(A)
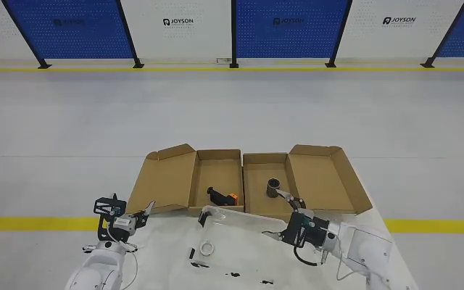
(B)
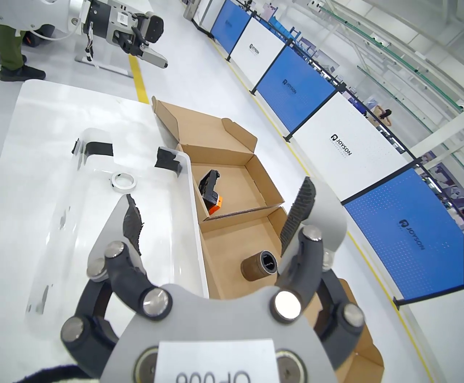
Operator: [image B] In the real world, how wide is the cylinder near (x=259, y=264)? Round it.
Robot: 0.05 meters
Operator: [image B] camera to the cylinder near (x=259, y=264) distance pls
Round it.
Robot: 0.37 meters
